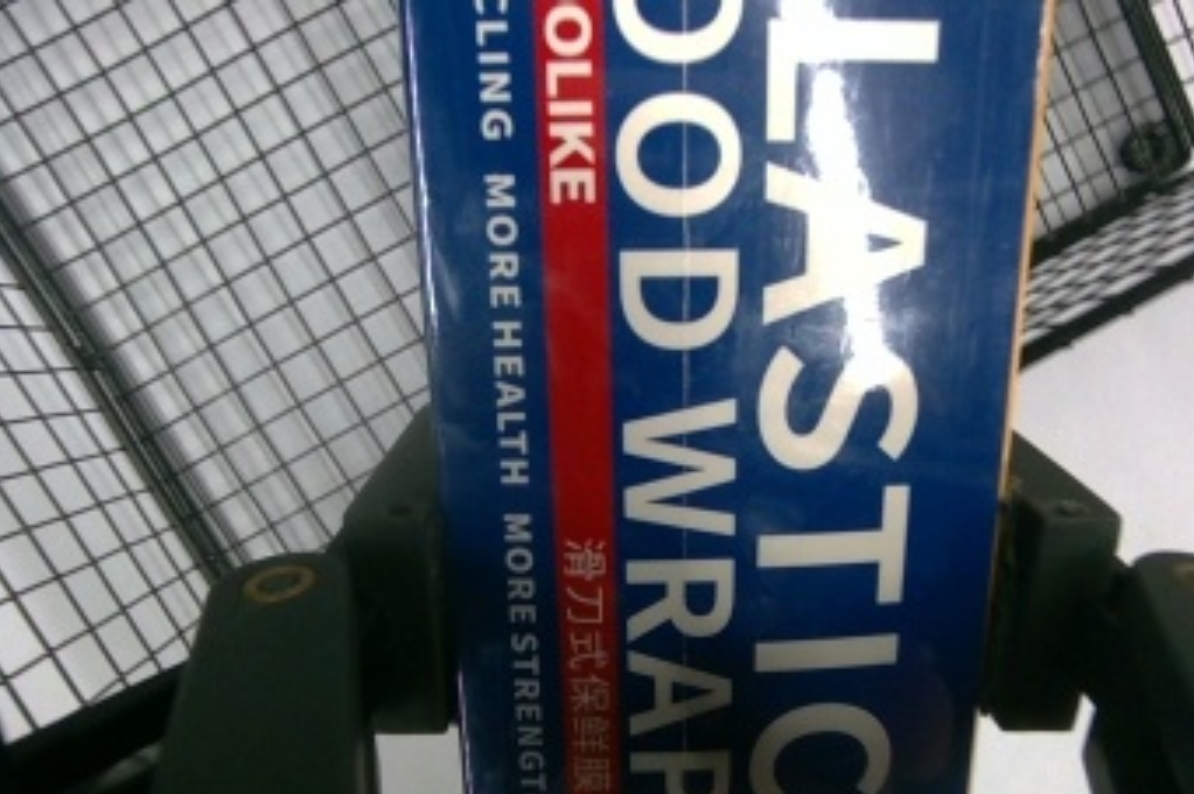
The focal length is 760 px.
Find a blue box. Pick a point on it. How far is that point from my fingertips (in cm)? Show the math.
Where the fingertips would meet: pixel (713, 463), depth ≈ 11.2 cm
Blue box: pixel (723, 173), depth ≈ 6.4 cm
Ahead = object depth - fingertip depth = 6.4 - 11.2 = -4.8 cm
Right of the fingertips ≈ -0.3 cm
Down from the fingertips ≈ -2.7 cm
Distance = √(ahead² + right² + down²) = √((-4.8)² + (-0.3)² + (-2.7)²) = 5.5 cm
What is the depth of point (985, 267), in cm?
6.7
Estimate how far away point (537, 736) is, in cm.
7.7
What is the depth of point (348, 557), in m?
0.073
